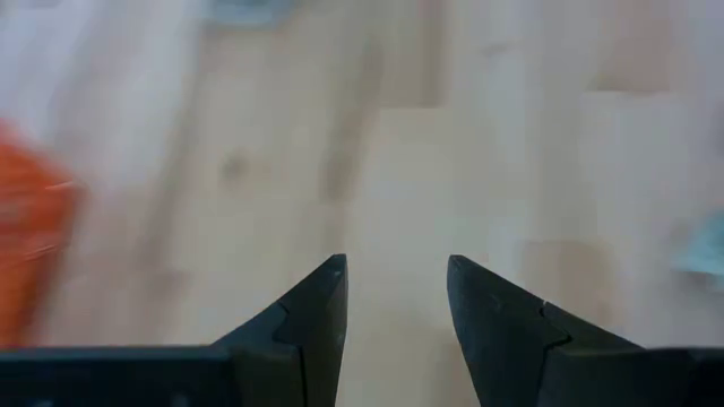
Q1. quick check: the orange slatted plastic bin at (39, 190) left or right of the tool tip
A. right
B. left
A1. B

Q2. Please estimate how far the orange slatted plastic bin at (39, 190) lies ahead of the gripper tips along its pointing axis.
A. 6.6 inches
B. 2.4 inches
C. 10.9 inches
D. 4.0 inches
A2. D

